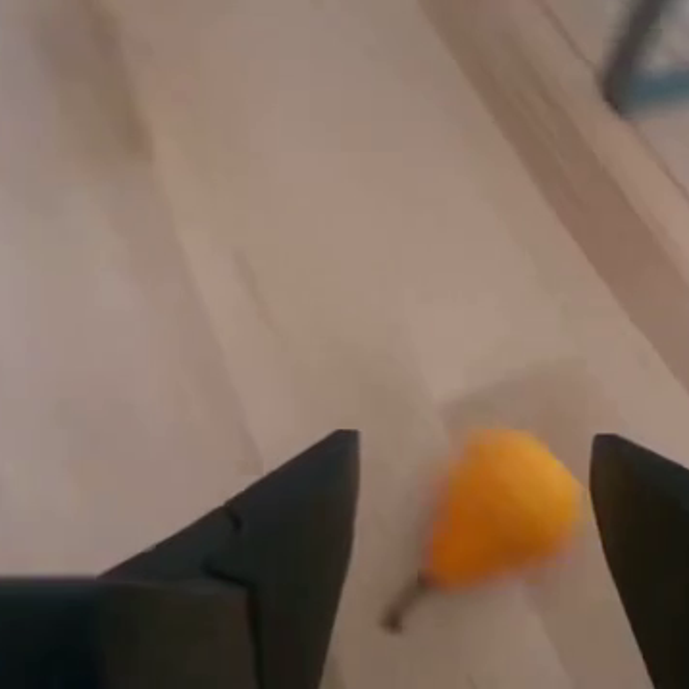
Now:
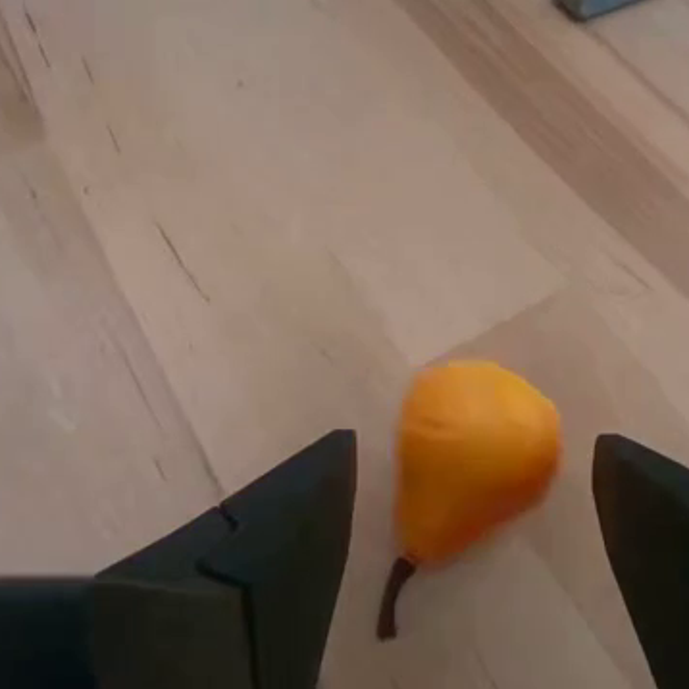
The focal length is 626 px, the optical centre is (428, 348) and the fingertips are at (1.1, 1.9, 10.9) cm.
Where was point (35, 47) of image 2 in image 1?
[148, 74]
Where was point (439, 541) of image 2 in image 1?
[460, 570]
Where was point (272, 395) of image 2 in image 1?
[318, 418]
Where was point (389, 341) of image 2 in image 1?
[418, 381]
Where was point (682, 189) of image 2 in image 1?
[686, 276]
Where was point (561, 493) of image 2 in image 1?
[563, 554]
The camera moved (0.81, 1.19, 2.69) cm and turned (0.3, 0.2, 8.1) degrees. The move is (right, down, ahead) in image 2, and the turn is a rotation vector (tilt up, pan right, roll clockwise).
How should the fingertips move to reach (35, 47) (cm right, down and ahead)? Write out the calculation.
In image 1: (148, 74)
Lens distortion: small
Without the rotation = (148, 74) rotated by (-0.3, -0.2, -8.1) degrees = (110, 120)
Disparity in x = 110 - 35 = 75 px
Pixels from centre = 110 - 428 = -318 px
Depth = (focal length * move right - pixels from centre * move ahead) / disparity = (626 * 0.81 - (-318) * 2.69) / 75 = (507.06 - (-855.42)) / 75 = 1362.48 / 75 = 18.2 cm
Right of the camera ≈ -11.6 cm
Down from the camera ≈ -8.8 cm
Offset = (right, down, depth) - fingertips = (-11.6, -8.8, 18.2) - (1.1, 1.9, 10.9) = (-12.7, -10.7, 7.3) cm
Between the fingers? no
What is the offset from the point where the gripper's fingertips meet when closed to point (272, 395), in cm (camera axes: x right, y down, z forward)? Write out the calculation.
In image 1: (318, 418)
Lens distortion: small
Without the rotation = (318, 418) rotated by (-0.3, -0.2, -8.1) degrees = (327, 436)
Disparity in x = 327 - 272 = 55 px
Pixels from centre = 327 - 428 = -101 px
Depth = (focal length * move right - pixels from centre * move ahead) / disparity = (626 * 0.81 - (-101) * 2.69) / 55 = (507.06 - (-271.69)) / 55 = 778.75 / 55 = 14.2 cm
Right of the camera = (x - centre x) * depth / focal length = (272 - 428) * 14.2 / 626 = -3.5 cm
Down from the camera = (y - centre y) * depth / focal length = (395 - 348) * 14.2 / 626 = 1.1 cm
Offset = (right, down, depth) - fingertips = (-3.5, 1.1, 14.2) - (1.1, 1.9, 10.9) = (-4.6, -0.8, 3.3) cm
Between the fingers? no
